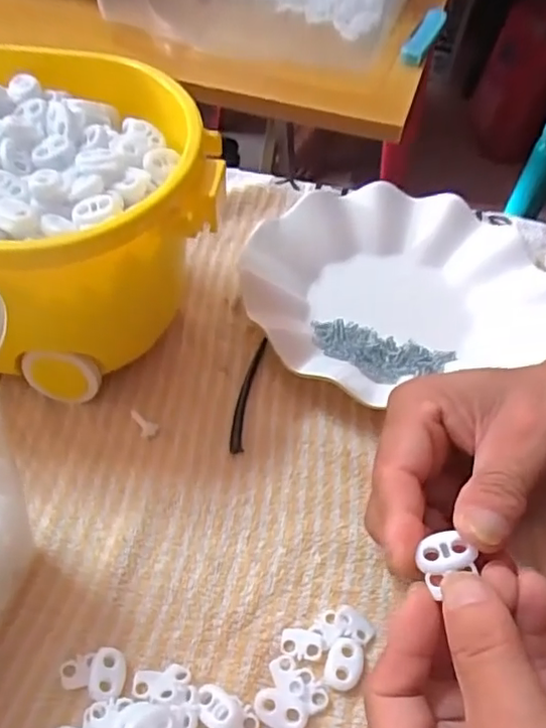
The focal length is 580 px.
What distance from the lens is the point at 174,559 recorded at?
26.3 cm

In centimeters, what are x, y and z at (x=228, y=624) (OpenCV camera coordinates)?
(-2.1, 11.9, 24.4)

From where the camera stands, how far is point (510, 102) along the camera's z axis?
1508 mm

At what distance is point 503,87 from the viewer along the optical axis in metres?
1.487

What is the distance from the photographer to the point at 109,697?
0.688 feet

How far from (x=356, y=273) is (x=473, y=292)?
75mm

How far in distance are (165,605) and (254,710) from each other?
62 mm

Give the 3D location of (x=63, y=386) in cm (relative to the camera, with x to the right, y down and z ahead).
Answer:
(-11.4, 1.5, 31.3)

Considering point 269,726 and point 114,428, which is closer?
point 269,726

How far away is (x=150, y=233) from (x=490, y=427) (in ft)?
0.545

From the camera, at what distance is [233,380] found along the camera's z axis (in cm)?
34.0

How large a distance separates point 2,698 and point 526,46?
1.577 meters

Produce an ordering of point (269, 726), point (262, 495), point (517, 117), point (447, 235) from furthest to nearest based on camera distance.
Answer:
point (517, 117) > point (447, 235) > point (262, 495) > point (269, 726)

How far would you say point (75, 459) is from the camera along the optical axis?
296 mm

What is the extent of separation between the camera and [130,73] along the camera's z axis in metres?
0.349

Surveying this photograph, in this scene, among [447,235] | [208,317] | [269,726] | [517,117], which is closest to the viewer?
[269,726]

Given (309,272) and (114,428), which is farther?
(309,272)

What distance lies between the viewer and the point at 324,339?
35.7cm

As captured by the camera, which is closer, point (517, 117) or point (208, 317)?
point (208, 317)

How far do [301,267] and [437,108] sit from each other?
5.160 ft

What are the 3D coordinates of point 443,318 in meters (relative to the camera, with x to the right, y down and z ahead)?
(0.103, -0.021, 0.383)

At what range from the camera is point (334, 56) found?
65.2 cm

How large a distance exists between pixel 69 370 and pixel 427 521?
195 millimetres
